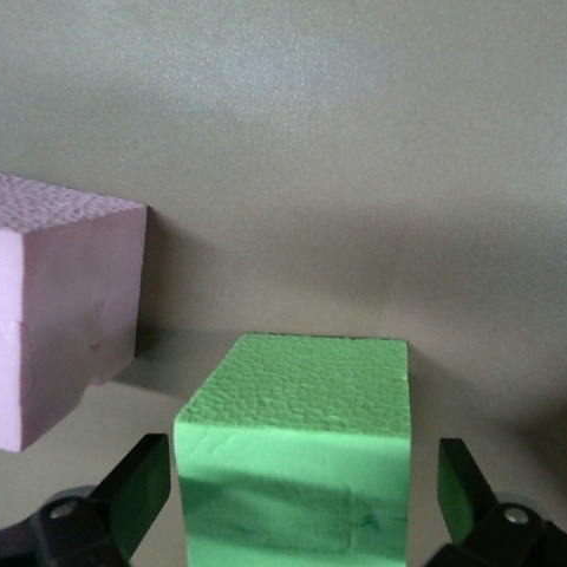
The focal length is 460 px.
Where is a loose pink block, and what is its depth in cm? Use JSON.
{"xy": [40, 306], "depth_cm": 11.7}
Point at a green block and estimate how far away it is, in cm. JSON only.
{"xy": [295, 455], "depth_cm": 11.4}
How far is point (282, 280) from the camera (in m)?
0.164
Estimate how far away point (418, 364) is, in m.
0.167
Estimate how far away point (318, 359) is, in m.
0.151
